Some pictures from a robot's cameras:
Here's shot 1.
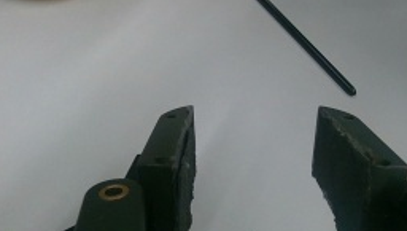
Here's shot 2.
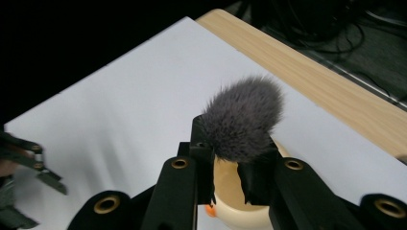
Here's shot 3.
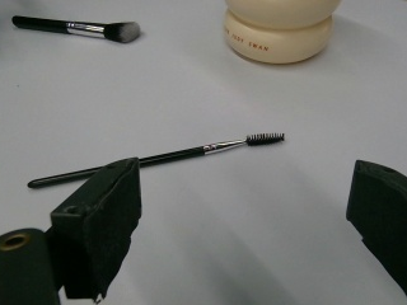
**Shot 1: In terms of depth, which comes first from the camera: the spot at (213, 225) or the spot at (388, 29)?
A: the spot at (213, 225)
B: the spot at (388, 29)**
A: the spot at (213, 225)

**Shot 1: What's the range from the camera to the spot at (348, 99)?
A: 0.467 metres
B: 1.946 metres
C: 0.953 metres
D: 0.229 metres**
D: 0.229 metres

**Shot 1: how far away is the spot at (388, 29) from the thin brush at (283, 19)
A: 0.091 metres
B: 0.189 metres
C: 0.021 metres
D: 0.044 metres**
A: 0.091 metres

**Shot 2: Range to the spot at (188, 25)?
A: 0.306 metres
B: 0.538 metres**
B: 0.538 metres

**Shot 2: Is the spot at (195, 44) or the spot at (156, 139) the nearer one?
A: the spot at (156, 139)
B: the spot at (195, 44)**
A: the spot at (156, 139)

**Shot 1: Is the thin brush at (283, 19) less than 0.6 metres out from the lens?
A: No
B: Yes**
B: Yes

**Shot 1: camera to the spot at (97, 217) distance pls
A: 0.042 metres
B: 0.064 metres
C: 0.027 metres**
B: 0.064 metres

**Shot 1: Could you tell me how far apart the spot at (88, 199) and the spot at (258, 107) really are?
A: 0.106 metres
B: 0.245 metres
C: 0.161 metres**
C: 0.161 metres

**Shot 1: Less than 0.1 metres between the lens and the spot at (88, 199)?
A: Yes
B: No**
A: Yes

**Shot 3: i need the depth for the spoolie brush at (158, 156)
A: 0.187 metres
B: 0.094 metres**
A: 0.187 metres

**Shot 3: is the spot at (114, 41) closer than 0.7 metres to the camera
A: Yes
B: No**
A: Yes

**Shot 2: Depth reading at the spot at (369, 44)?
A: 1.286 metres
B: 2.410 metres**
A: 1.286 metres

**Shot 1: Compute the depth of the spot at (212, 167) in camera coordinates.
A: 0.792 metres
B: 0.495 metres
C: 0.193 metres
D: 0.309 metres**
C: 0.193 metres

